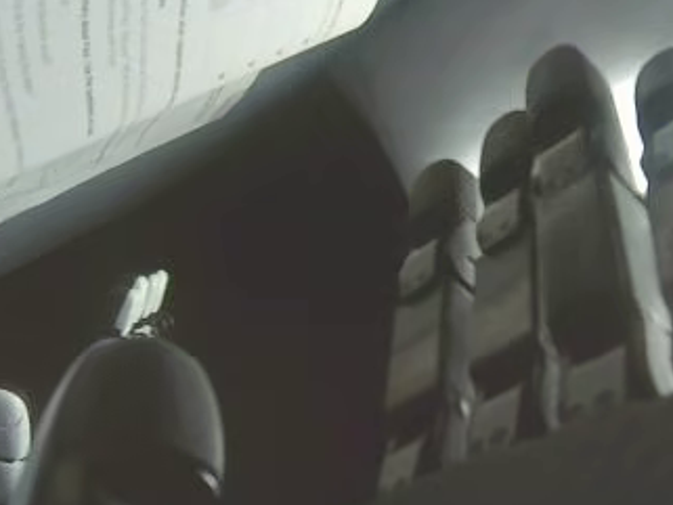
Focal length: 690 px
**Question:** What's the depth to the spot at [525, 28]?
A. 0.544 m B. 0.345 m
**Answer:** A

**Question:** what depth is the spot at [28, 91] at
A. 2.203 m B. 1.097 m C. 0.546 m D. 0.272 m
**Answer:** D

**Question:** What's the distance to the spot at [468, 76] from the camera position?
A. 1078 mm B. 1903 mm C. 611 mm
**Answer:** C

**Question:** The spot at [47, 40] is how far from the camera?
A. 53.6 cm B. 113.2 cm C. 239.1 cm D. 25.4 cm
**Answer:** D

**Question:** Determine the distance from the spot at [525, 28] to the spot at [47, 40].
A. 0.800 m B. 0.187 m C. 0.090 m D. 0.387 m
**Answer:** D

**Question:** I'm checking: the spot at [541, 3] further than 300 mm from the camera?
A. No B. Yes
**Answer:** B

